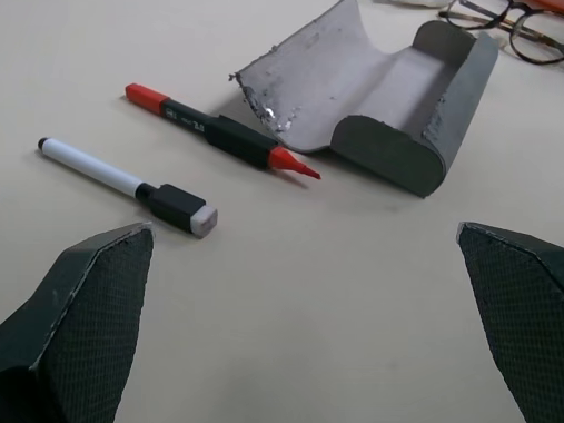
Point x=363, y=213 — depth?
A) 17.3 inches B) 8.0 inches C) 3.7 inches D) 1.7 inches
B
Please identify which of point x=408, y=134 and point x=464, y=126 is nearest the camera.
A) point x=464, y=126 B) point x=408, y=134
B
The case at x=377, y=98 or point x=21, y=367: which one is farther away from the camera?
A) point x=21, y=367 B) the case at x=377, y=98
B
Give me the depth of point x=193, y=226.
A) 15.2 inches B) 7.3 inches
B
